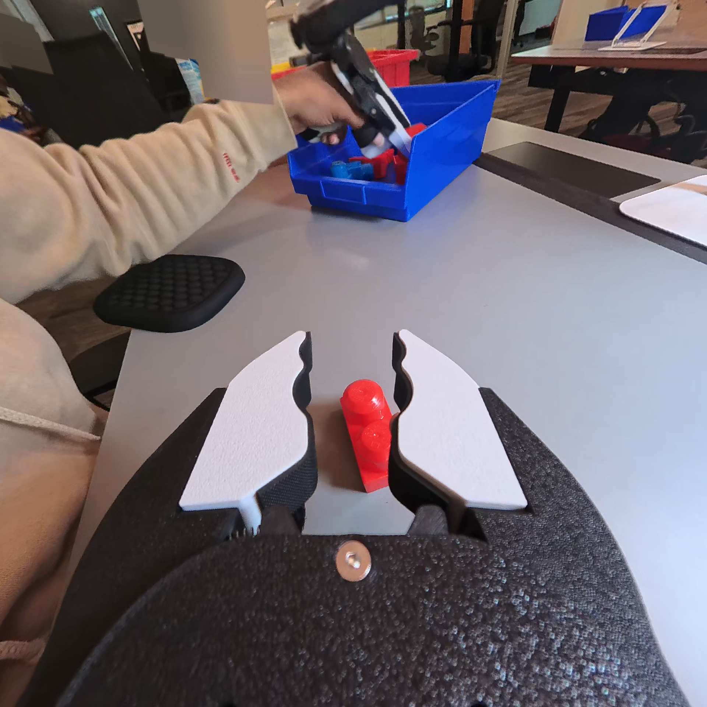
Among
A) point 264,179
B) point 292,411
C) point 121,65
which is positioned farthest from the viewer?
point 121,65

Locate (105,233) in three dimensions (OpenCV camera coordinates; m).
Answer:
(-0.274, -0.133, 0.328)

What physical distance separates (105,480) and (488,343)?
0.316 metres

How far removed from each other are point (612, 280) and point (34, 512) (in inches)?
18.98

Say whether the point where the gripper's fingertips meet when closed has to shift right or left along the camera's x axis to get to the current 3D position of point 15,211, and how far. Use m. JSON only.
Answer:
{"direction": "left", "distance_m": 0.296}

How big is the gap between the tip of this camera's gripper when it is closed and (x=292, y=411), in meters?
0.067

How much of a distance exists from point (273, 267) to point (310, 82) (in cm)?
21.4

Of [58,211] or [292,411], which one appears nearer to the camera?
[292,411]

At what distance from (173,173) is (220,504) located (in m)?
0.399

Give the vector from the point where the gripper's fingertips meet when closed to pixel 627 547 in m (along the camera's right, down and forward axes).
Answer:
(0.141, 0.108, 0.008)

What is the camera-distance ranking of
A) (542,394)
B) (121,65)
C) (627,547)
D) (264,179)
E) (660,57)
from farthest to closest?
(660,57)
(121,65)
(264,179)
(542,394)
(627,547)

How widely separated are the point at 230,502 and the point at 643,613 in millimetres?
76

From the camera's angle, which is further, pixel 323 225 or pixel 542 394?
pixel 323 225

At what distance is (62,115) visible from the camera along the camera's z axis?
86.0 centimetres

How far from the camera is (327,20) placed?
11.65 inches

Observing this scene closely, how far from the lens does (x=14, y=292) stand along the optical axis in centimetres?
28.0

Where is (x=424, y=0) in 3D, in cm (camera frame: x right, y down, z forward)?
(113.6, -565.0, 475.3)

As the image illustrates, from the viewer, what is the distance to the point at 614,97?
153.1 cm

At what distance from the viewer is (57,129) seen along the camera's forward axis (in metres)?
0.847

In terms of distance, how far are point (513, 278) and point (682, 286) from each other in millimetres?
137

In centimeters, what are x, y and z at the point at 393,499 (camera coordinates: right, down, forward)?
(2.5, 9.0, 18.3)

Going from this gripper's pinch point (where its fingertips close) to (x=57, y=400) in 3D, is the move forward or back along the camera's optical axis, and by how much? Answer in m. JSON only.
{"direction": "forward", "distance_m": 0.084}

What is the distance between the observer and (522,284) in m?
0.296

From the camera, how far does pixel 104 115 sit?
0.951 m

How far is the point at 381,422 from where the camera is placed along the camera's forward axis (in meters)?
0.176

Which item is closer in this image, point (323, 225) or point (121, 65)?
point (323, 225)

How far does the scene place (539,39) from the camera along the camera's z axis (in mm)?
4640
